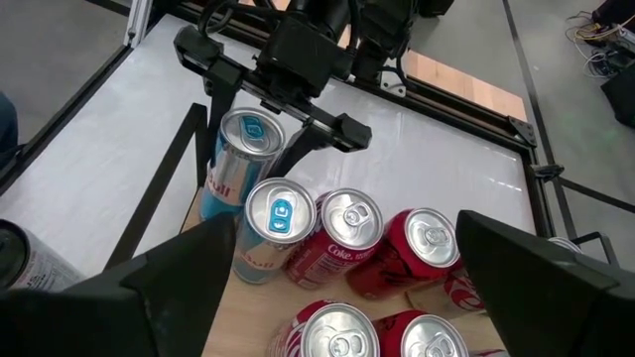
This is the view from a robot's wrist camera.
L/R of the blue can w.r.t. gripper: Left.
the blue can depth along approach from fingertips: 13 cm.
